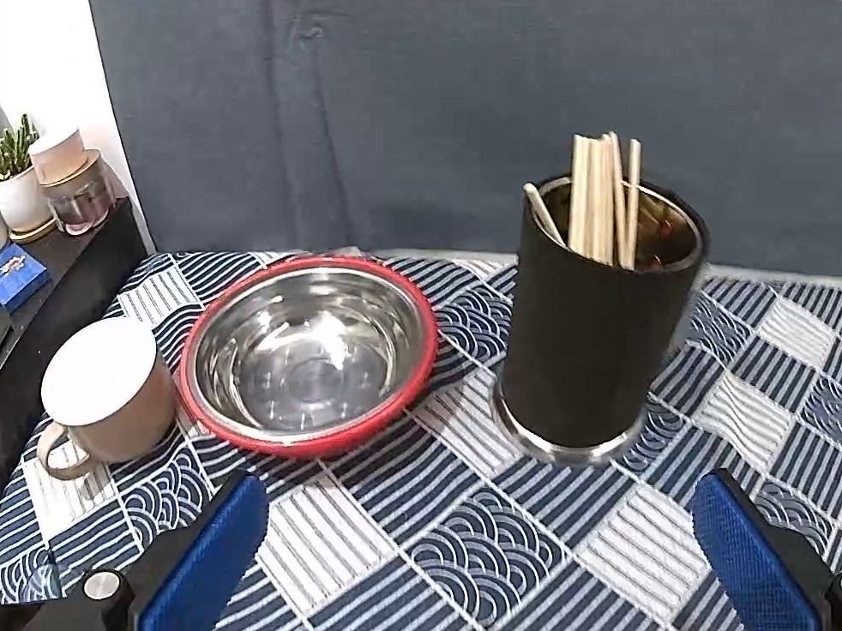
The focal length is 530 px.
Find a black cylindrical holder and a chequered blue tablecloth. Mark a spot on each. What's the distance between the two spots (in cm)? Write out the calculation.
Black cylindrical holder: pixel (596, 333), depth ≈ 28.4 cm
Chequered blue tablecloth: pixel (479, 625), depth ≈ 27.1 cm
Gap in the image plane ≈ 18.0 cm
Depth gap = 28.4 − 27.1 = 1.3 cm
Distance = √(gap in the image plane² + depth gap²) = √(18.0² + 1.3²) = 18.0 cm
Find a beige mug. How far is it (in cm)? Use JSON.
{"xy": [106, 390], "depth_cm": 28.9}
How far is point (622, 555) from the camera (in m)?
0.304
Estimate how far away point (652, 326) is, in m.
0.286
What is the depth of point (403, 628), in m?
0.266
